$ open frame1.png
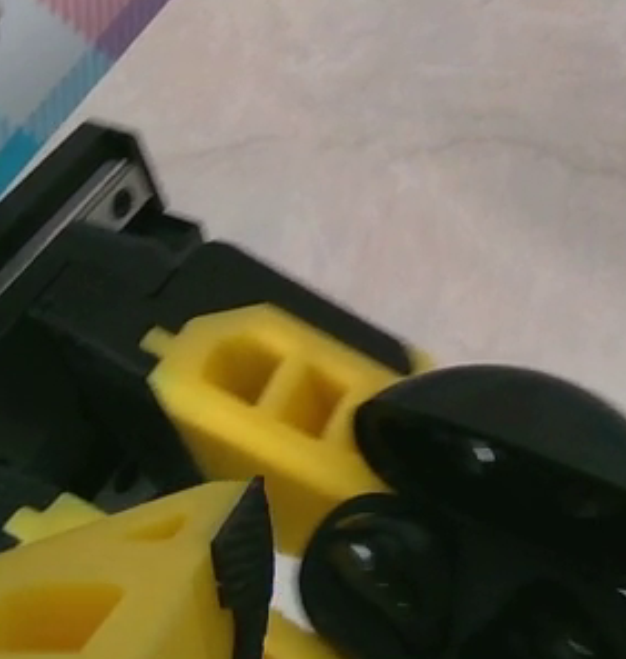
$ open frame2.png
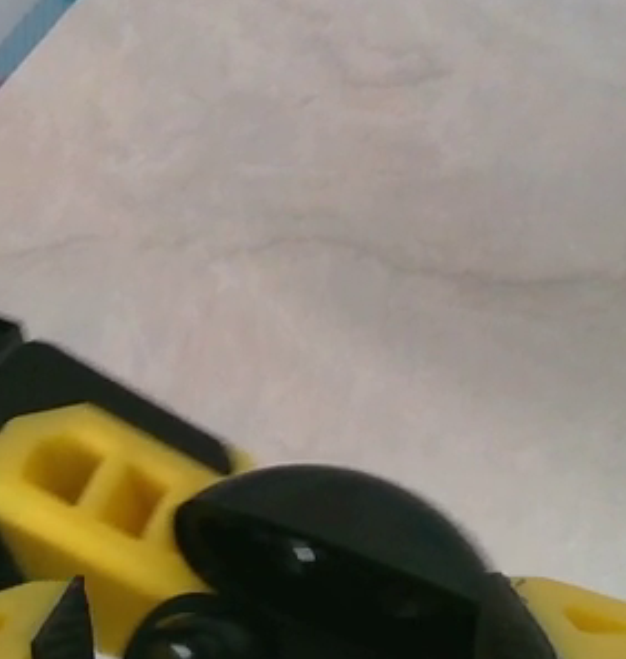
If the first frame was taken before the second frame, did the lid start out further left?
no
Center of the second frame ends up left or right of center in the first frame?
right
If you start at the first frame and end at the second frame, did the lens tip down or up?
up
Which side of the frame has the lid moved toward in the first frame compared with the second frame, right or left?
right
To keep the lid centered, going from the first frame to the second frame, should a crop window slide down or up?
down
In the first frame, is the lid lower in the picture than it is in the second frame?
no
